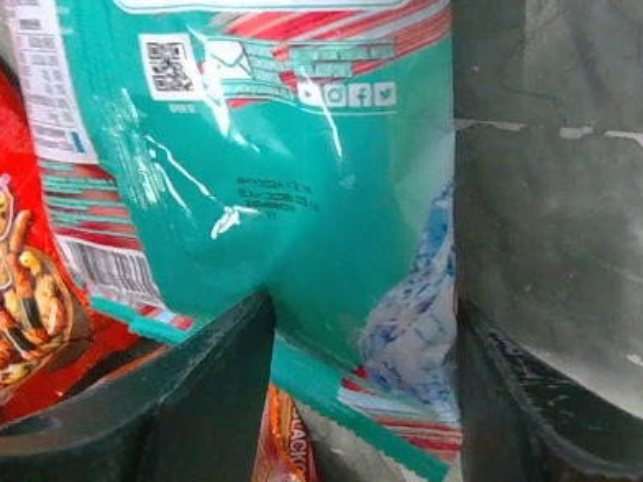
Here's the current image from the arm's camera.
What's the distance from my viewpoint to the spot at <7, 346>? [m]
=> 0.223 m.
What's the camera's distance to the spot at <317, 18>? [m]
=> 0.097 m.
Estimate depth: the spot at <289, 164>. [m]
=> 0.112 m.
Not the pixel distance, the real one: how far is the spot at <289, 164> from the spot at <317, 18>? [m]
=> 0.026 m.
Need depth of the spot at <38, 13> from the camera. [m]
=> 0.129 m.
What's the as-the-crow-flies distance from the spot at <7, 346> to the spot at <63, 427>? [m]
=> 0.164 m.
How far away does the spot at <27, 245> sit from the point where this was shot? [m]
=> 0.209 m.
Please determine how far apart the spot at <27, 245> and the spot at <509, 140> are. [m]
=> 0.155 m.
